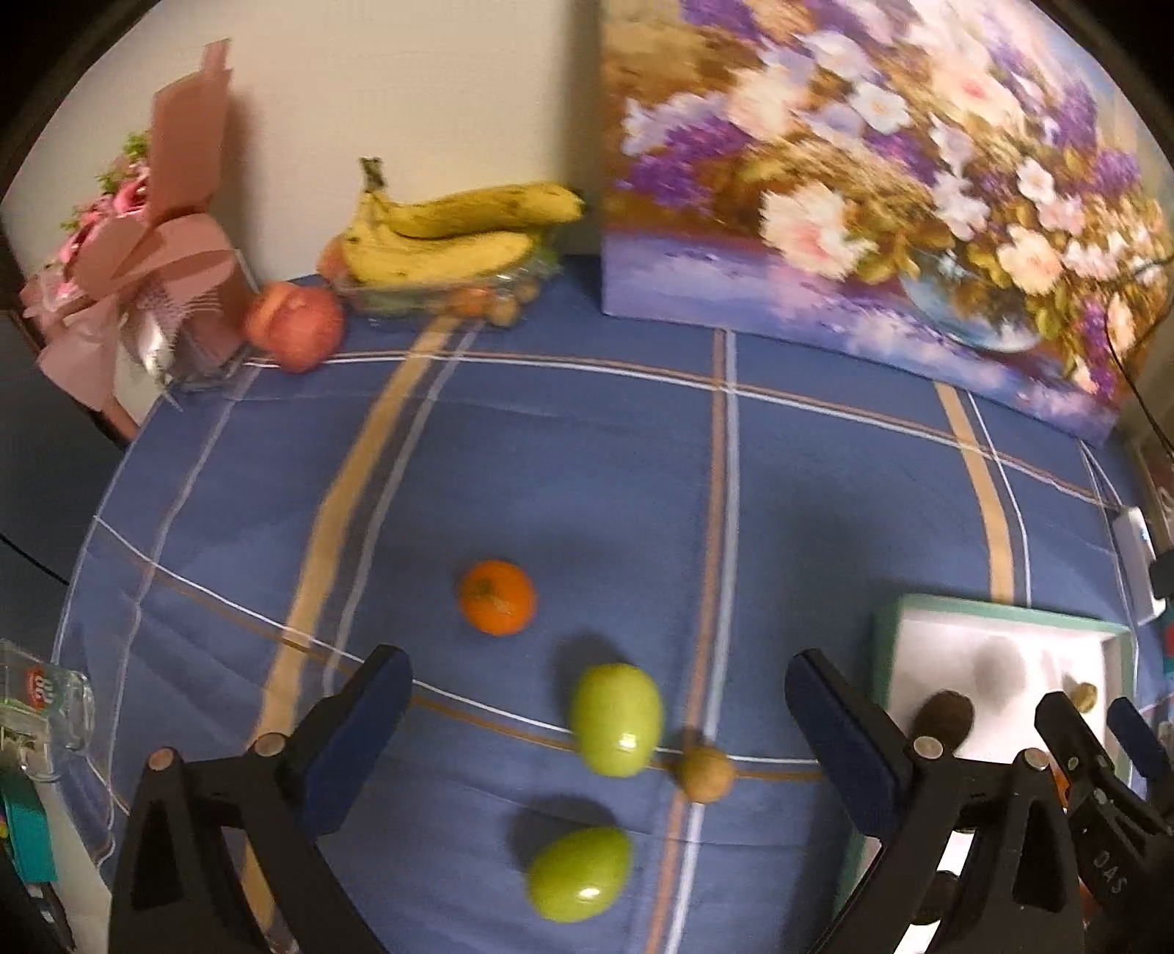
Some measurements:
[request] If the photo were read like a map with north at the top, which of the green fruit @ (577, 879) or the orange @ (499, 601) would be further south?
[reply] The green fruit
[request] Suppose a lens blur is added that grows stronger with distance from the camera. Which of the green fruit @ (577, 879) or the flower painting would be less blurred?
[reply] The green fruit
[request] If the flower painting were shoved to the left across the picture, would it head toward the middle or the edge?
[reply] The middle
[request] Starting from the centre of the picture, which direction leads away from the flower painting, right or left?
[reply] Left
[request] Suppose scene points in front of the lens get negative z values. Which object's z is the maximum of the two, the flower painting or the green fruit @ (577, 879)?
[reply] The green fruit
